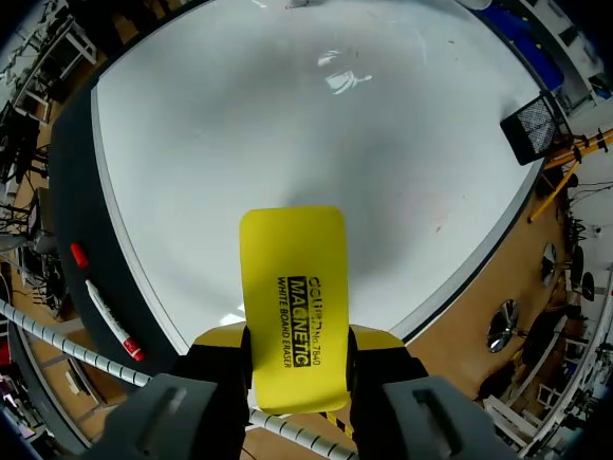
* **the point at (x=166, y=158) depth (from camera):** 19cm
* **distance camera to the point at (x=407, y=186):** 19cm
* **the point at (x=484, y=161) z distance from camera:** 20cm
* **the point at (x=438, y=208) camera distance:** 19cm
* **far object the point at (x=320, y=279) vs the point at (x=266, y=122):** The point at (x=266, y=122)
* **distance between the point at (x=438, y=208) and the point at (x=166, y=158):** 28cm
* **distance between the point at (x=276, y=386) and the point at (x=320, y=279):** 5cm
